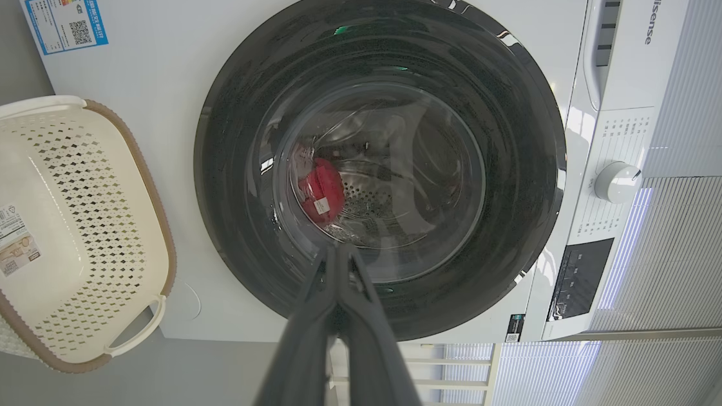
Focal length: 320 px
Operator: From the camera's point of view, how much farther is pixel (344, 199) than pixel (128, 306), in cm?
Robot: 13.4
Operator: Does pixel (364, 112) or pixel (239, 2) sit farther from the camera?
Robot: pixel (364, 112)
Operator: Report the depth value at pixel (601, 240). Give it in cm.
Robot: 43.6
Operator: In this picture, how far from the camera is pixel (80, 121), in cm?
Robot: 34.0
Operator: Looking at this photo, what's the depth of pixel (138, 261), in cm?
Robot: 43.5
